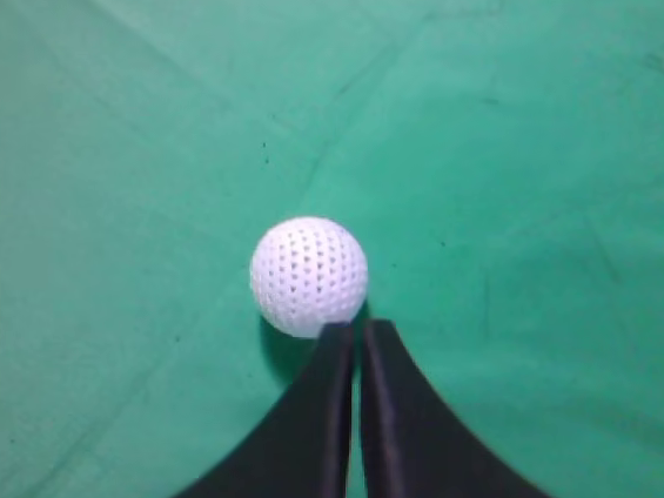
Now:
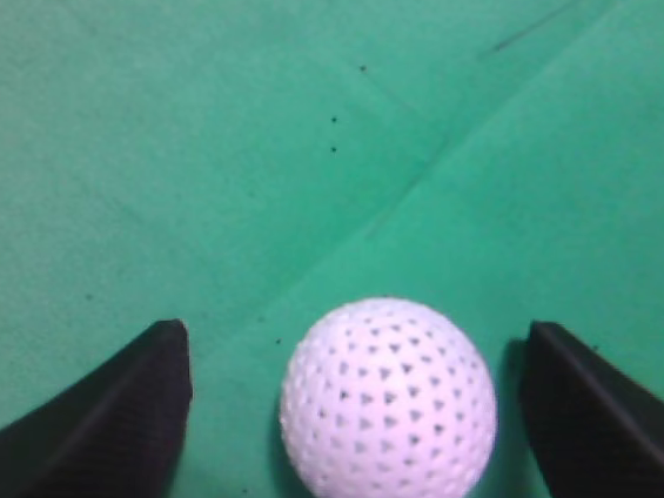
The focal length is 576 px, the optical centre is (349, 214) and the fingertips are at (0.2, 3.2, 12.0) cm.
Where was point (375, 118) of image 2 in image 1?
[285, 139]
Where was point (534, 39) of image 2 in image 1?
[361, 82]
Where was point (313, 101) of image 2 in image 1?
[251, 139]
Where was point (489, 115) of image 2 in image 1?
[347, 126]
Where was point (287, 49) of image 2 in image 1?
[233, 114]
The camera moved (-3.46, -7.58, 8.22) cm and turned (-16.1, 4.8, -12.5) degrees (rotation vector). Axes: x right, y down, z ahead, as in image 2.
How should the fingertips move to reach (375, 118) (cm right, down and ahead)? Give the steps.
Same point in image 1: (285, 139)
Lens distortion: small
Without the rotation = (285, 139) rotated by (16.1, -4.8, 12.5) degrees = (266, -57)
Parallax in y = -57 - 118 = -175 px
Pixels from centre = -57 - 214 = -271 px
Depth = (focal length · move down - pixels from centre · move ahead) / parallax = (576 · (-7.58) - (-271) · 8.22) / (-175) = (-4366.08 - (-2227.62)) / (-175) = -2138.46 / (-175) = 12.2 cm
Right of the camera = (x - centre x) · depth / focal length = (375 - 349) · 12.2 / 576 = 0.6 cm
Down from the camera = (y - centre y) · depth / focal length = (118 - 214) · 12.2 / 576 = -2.0 cm
From the fingertips = (right, down, depth) - fingertips = (0.6, -2.0, 12.2) - (0.2, 3.2, 12.0) = (0.4, -5.2, 0.2) cm
Is that point where the fingertips would close? no
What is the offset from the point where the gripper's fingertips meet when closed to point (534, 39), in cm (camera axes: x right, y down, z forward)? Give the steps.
Same point in image 1: (361, 82)
Lens distortion: small
Without the rotation = (361, 82) rotated by (16.1, -4.8, 12.5) degrees = (362, -103)
Parallax in x = 362 - 534 = -172 px
Pixels from centre = 362 - 349 = 13 px
Depth = (focal length · move right - pixels from centre · move ahead) / parallax = (576 · (-3.46) - 13 · 8.22) / (-172) = (-1992.96 - 106.86) / (-172) = -2099.82 / (-172) = 12.2 cm
Right of the camera = (x - centre x) · depth / focal length = (534 - 349) · 12.2 / 576 = 3.9 cm
Down from the camera = (y - centre y) · depth / focal length = (39 - 214) · 12.2 / 576 = -3.7 cm
From the fingertips = (right, down, depth) - fingertips = (3.9, -3.7, 12.2) - (0.2, 3.2, 12.0) = (3.7, -6.9, 0.2) cm
Is that point where the fingertips would close? no
